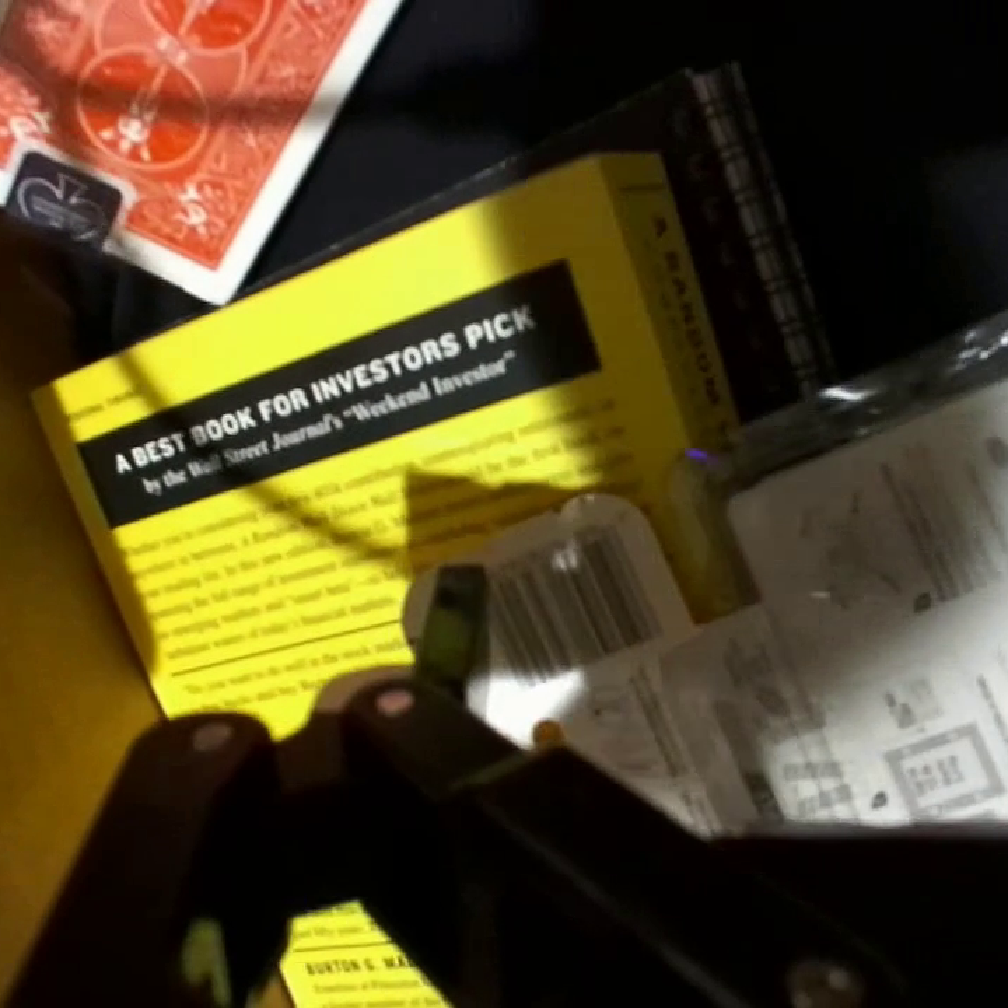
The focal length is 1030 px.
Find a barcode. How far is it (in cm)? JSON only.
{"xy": [569, 599], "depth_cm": 18.4}
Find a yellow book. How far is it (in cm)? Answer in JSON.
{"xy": [469, 375], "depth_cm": 18.5}
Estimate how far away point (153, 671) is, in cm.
22.7
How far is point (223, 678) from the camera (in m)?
0.22
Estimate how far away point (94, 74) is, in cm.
20.4
